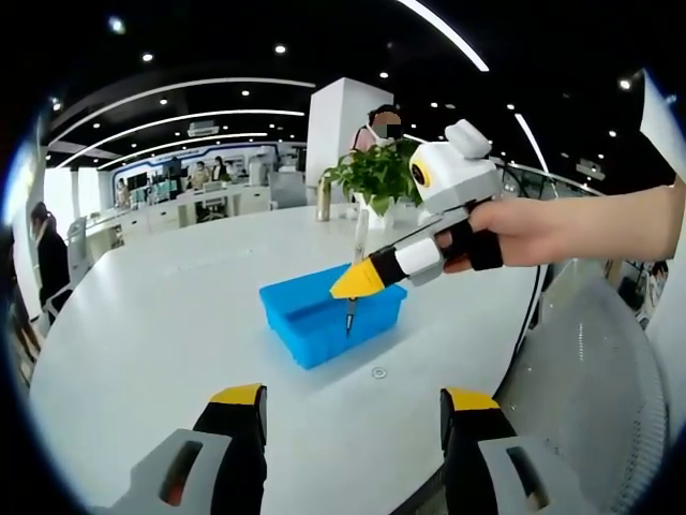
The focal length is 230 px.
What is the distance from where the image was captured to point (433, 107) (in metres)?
3.003

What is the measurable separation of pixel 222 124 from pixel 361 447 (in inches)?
223.03

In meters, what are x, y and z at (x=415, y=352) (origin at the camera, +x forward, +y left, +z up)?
(0.274, -0.078, -0.096)

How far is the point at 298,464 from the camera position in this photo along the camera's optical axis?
0.138 meters

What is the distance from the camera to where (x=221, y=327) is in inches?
11.24

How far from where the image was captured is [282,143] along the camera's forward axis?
4219 millimetres

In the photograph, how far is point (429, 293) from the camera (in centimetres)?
41.3

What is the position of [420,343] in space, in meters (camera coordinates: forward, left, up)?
(0.289, -0.089, -0.089)

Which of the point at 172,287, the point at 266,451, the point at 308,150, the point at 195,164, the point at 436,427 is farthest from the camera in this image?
the point at 195,164

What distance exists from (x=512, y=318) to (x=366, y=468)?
360 millimetres

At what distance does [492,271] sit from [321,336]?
0.515m

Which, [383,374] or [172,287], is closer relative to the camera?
[383,374]

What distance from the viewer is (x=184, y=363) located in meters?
0.213

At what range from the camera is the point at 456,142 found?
0.150 m

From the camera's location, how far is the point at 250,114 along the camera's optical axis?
3.431 metres

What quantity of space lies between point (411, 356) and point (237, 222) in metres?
0.882

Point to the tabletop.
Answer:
[160, 343]

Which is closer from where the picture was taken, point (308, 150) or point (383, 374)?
point (383, 374)

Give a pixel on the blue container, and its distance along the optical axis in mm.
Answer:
[321, 341], 232 mm
